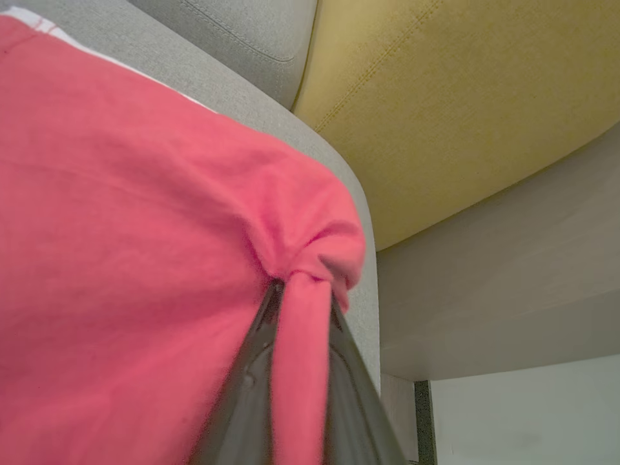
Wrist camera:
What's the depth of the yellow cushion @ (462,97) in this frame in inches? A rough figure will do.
15 inches
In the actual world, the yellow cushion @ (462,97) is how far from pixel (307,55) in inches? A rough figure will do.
11 inches
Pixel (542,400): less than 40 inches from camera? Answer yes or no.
yes
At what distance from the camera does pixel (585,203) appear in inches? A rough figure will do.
17 inches
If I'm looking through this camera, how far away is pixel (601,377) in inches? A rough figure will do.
20 inches
